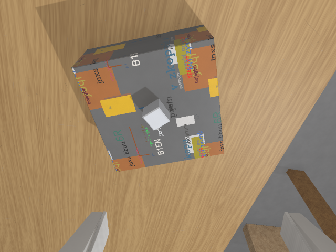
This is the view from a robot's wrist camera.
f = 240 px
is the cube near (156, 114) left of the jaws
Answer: yes
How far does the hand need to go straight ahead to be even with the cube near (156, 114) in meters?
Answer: 0.185m
